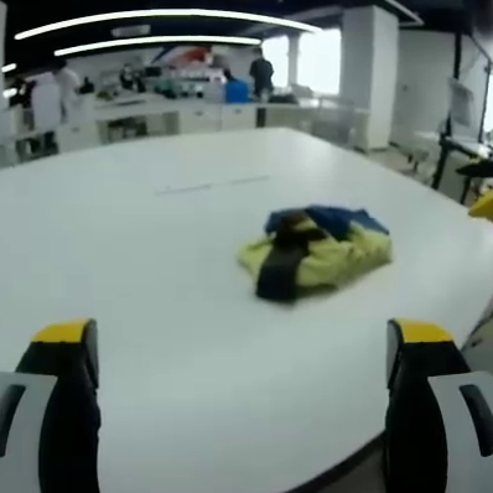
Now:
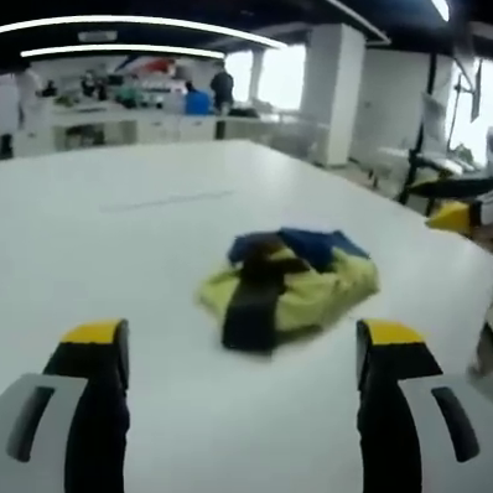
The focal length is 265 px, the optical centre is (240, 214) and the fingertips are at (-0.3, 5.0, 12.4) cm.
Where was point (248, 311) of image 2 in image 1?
[277, 270]
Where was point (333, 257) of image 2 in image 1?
[350, 228]
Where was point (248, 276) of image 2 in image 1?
[278, 243]
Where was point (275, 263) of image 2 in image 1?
[300, 232]
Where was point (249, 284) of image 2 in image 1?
[279, 249]
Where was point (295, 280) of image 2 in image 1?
[315, 246]
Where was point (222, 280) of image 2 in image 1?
[259, 247]
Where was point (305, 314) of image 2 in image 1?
[322, 273]
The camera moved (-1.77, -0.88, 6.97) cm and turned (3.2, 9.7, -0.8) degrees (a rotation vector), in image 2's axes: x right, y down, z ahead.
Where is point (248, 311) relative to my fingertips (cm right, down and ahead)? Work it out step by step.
In image 1: (277, 270)
Lens distortion: too large to triangulate
Depth ≈ 23.2 cm
Right of the camera ≈ 0.8 cm
Down from the camera ≈ 8.9 cm
From the fingertips = (right, down, depth) − fingertips = (0.8, 8.9, 23.2) − (-0.3, 5.0, 12.4) = (1.1, 3.9, 10.8) cm
If I closed now, would that point be between the fingertips? no
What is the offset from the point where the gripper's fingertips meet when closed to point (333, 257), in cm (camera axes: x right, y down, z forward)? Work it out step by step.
In image 1: (350, 228)
Lens distortion: too large to triangulate
Depth ≈ 30.3 cm
Right of the camera ≈ 11.3 cm
Down from the camera ≈ 5.2 cm
From the fingertips = (right, down, depth) − fingertips = (11.3, 5.2, 30.3) − (-0.3, 5.0, 12.4) = (11.6, 0.2, 17.9) cm
If I closed now, would that point be between the fingertips? no
